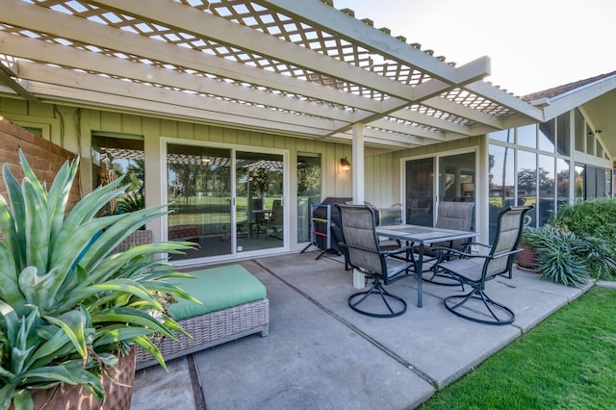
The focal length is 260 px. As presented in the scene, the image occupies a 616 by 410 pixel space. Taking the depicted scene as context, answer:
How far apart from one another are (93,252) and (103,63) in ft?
7.69

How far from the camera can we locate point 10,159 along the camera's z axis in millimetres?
1849

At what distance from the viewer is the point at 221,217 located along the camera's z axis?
4.78 metres

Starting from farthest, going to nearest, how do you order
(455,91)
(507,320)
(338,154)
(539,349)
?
(338,154) → (455,91) → (507,320) → (539,349)

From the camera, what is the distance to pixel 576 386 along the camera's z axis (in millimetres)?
1653

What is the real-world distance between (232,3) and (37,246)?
178 cm

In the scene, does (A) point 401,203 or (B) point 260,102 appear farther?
(A) point 401,203

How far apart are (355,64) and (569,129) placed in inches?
314

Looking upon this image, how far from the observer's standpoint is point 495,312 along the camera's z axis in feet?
8.78

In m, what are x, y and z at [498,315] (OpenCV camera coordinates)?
(1.92, 1.11, 2.60)

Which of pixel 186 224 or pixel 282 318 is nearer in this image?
pixel 282 318

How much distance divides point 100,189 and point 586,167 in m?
11.4

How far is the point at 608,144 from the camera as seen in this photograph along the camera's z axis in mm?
8555

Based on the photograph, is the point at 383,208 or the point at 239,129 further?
the point at 383,208

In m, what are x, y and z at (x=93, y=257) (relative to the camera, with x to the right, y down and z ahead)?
(-0.85, 0.21, 1.02)

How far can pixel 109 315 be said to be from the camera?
90 cm

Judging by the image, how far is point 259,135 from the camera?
16.7 feet

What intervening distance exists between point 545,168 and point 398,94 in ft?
19.0

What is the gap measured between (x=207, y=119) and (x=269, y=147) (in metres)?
1.53

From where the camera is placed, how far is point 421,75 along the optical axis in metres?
2.65

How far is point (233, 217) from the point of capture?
484cm

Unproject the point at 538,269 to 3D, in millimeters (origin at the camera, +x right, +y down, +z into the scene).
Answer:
(3454, 959, 3857)

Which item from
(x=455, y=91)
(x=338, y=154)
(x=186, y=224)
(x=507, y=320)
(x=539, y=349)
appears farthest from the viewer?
(x=338, y=154)
